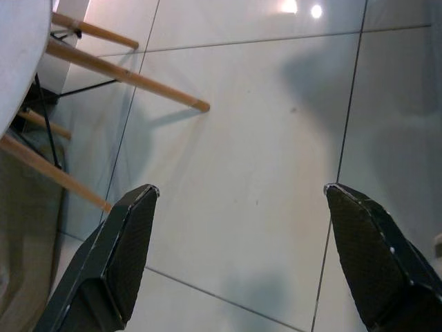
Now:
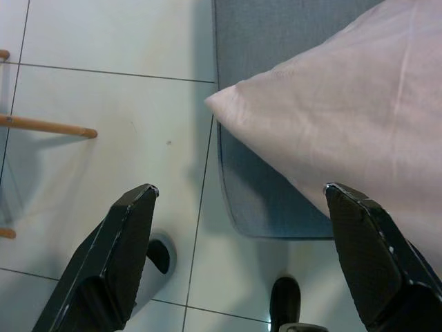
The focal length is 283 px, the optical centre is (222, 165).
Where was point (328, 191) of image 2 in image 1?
on the gripper
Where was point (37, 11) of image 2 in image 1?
[166, 4]
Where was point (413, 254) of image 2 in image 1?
on the gripper
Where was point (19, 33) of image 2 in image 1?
[150, 25]
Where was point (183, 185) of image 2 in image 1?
[308, 163]
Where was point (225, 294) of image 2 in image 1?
out of view
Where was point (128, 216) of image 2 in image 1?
on the gripper
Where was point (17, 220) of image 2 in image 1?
hidden
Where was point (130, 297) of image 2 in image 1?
on the gripper
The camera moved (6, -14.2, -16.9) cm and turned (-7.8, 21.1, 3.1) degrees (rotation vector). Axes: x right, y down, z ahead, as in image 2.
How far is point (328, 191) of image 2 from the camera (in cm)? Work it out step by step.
Same point in image 1: it moves with the camera, so can't triangulate
Estimated depth ≈ 11.2 cm
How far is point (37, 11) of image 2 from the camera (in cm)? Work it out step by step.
Same point in image 1: (166, 4)
Lens distortion: small
Without the rotation = (166, 4) rotated by (7.8, -21.1, -3.1) degrees = (16, -81)
Shift in y = -81 - 11 = -92 px
Pixels from centre = -81 - 165 = -246 px
Depth = (focal length × move down - pixels from centre × move ahead) / shift = (283 × (-14.2) - (-246) × (-16.9)) / (-92) = (-4018.6 - 4157.4) / (-92) = -8176 / (-92) = 88.9 cm
